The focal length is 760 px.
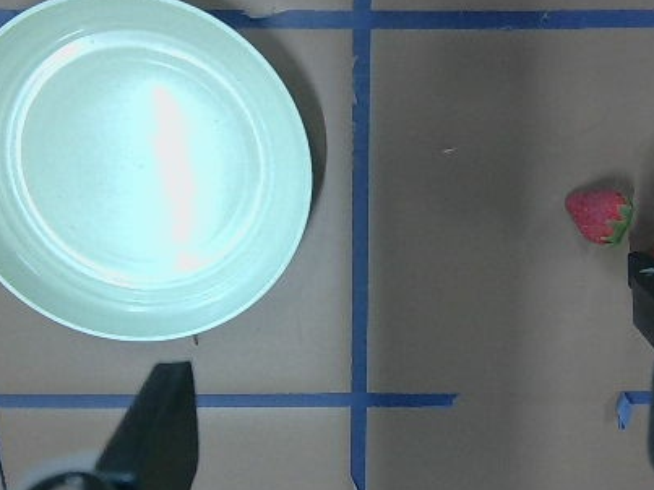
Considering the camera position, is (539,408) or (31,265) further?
(539,408)

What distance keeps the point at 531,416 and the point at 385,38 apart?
0.259 m

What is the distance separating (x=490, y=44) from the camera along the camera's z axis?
16.06 inches

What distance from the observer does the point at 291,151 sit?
418mm

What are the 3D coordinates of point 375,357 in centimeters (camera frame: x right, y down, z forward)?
(3.1, 7.0, 48.0)

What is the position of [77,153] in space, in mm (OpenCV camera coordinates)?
(-141, -52, 434)

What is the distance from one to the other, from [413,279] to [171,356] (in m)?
0.158

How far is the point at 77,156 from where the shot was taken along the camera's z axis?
1.424 feet

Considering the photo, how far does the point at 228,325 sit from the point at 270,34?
0.587ft

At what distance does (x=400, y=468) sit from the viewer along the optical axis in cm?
51.0

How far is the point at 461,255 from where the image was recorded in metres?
0.453

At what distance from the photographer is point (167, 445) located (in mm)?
128

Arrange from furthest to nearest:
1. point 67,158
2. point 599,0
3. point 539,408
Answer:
point 539,408 > point 67,158 > point 599,0

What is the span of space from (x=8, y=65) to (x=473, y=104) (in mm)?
252

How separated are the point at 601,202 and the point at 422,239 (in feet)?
0.341

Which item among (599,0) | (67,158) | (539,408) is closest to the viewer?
(599,0)

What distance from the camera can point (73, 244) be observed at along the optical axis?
45.2 centimetres

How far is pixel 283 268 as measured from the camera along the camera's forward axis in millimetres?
433

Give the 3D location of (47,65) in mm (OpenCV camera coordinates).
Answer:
(-151, -97, 413)

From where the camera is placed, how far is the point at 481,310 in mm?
466

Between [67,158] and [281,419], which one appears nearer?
[67,158]

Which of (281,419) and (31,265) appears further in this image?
(281,419)

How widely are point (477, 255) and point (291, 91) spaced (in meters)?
0.147
